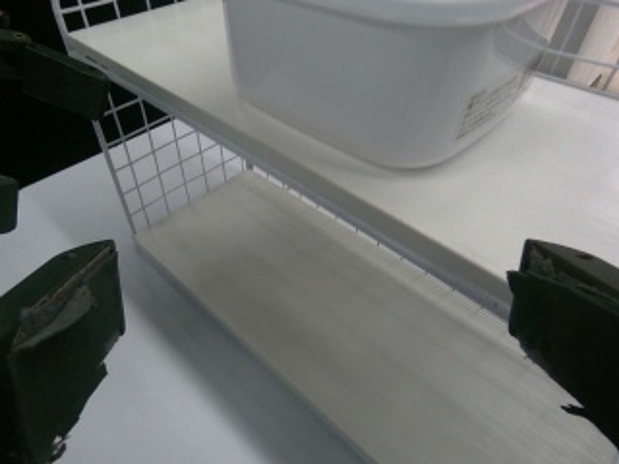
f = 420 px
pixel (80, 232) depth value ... 41.6 centimetres
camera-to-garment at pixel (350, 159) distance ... No garment in this image
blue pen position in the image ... No blue pen in this image
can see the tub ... Yes
